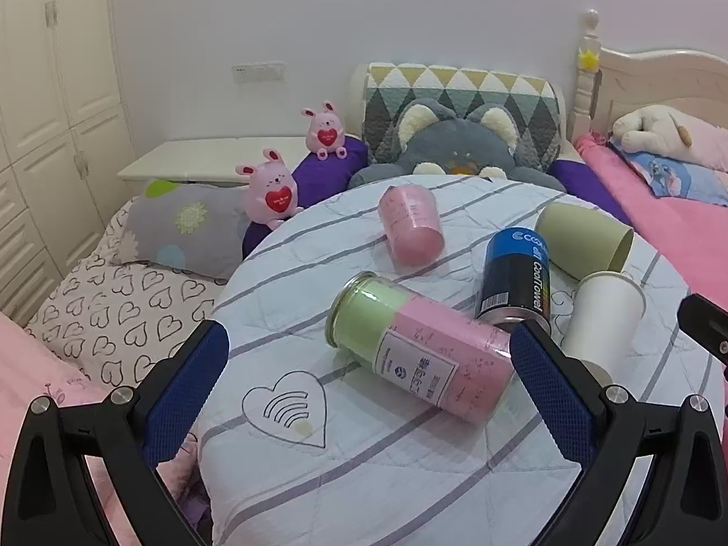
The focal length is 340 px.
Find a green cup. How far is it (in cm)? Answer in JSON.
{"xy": [587, 240], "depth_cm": 28.5}
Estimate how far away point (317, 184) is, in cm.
82.0
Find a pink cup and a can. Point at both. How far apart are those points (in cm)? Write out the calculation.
Pink cup: pixel (406, 208), depth ≈ 34.0 cm
Can: pixel (513, 295), depth ≈ 23.0 cm
Offset in the image plane ≈ 9.6 cm
Depth offset = 34.0 - 23.0 = 11.0 cm
Straight-line distance = sqrt(offset in the image plane^2 + depth offset^2) = sqrt(9.6^2 + 11.0^2) = 14.6 cm
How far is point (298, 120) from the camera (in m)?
1.340
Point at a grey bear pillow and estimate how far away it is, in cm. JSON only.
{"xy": [179, 226], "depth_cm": 96.0}
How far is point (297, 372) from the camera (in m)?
0.241
